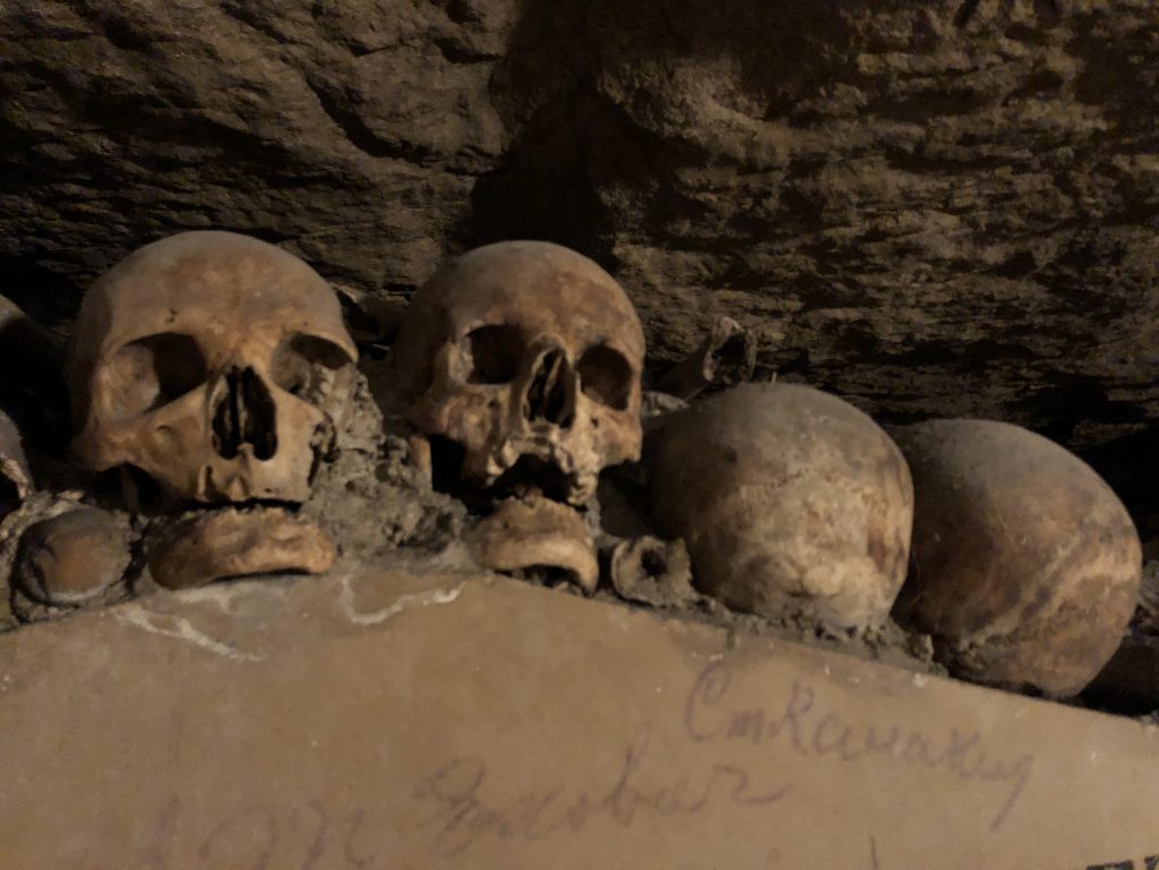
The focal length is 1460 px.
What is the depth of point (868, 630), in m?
0.76
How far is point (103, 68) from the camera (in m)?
0.72
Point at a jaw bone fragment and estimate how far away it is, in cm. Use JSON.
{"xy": [239, 546], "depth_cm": 64.7}
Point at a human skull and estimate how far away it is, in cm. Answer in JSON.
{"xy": [212, 369], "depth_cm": 68.0}
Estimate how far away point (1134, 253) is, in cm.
87.0
